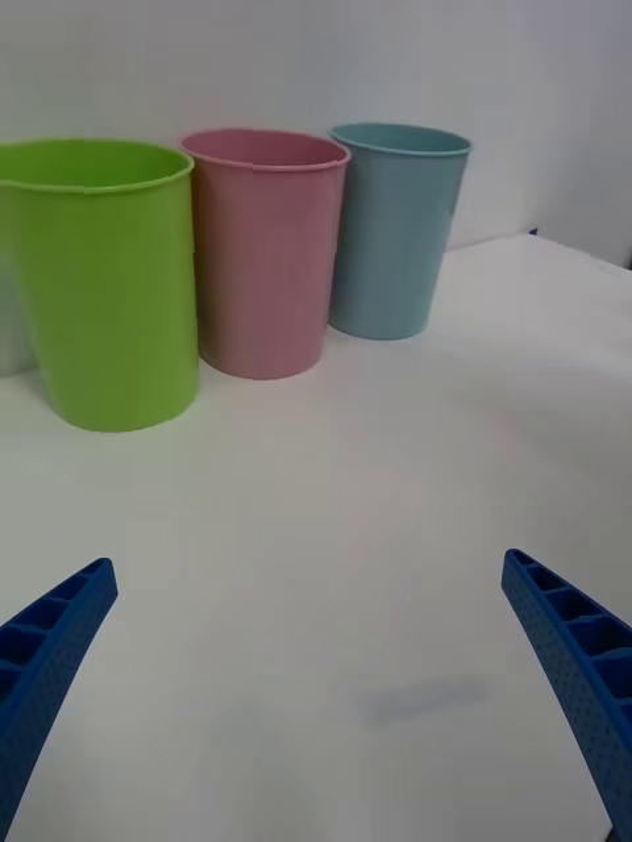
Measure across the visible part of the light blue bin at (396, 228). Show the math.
True span ~ 26.8 cm
Edges: (400, 124), (400, 338)
Span in pixels = 338 - 124 = 214 px
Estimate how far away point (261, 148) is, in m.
0.561
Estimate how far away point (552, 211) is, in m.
1.066
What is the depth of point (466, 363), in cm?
64.1
